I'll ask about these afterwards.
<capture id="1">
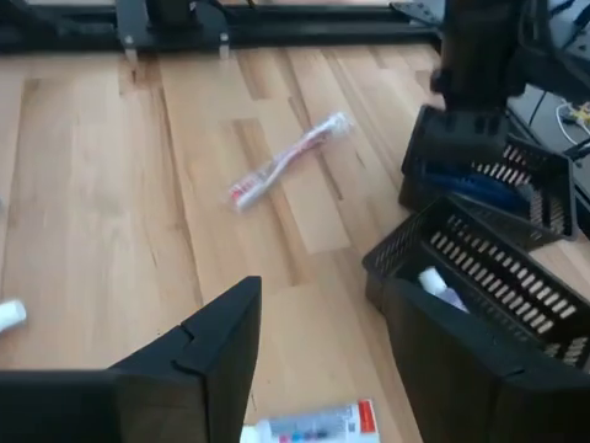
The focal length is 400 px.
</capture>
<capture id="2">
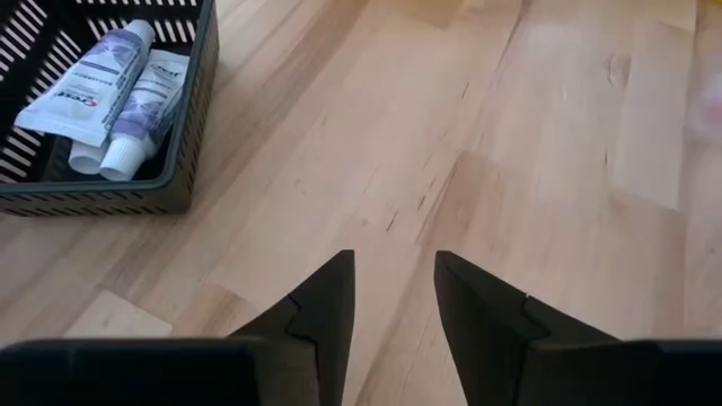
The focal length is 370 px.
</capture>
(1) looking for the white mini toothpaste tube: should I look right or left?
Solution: Left
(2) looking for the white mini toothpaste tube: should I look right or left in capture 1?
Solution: Right
